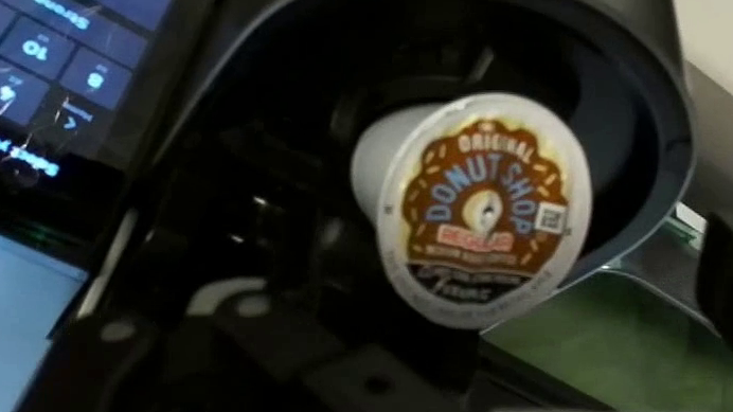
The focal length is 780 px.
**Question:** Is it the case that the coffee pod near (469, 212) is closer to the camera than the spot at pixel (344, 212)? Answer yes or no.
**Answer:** Yes

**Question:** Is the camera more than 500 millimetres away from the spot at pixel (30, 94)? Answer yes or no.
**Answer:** No

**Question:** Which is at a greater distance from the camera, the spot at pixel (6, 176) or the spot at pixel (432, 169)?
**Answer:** The spot at pixel (6, 176)

